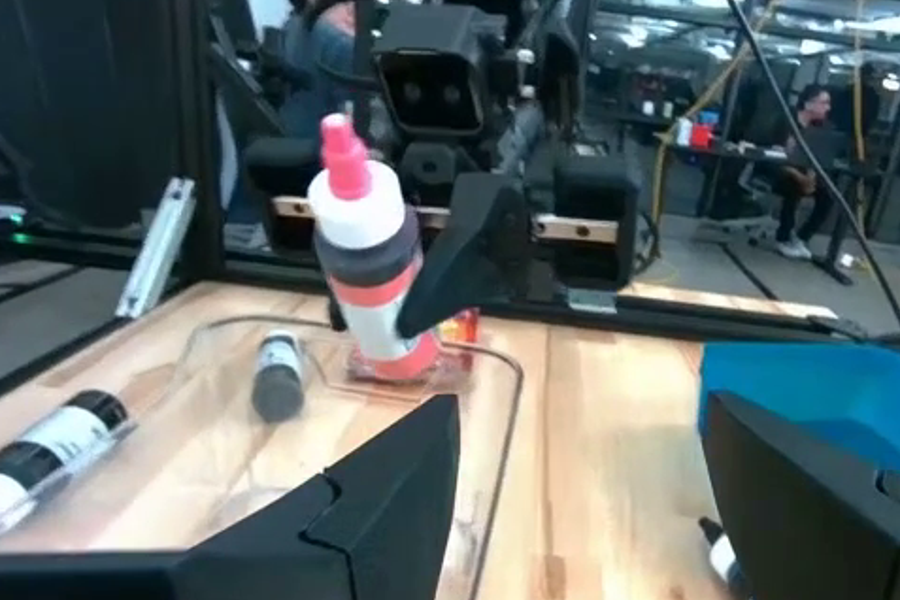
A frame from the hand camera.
### Which sideways direction is away from the bottle at pixel 366,231 for the gripper, left or right?
right

### For the white label at pixel 70,431 to reach the red cap at pixel 346,155, which depth direction relative to the camera is needed: farther or closer?
closer

### The bottle at pixel 366,231: which way does the white label at pixel 70,431 have to move to get there, right or left?
right

### How does the bottle at pixel 366,231 compare with the white label at pixel 70,431 in distance from the camera? Answer farther or closer.
closer

### quick one: does the red cap at pixel 346,155 move right or left to get to the white label at pixel 70,431?
left

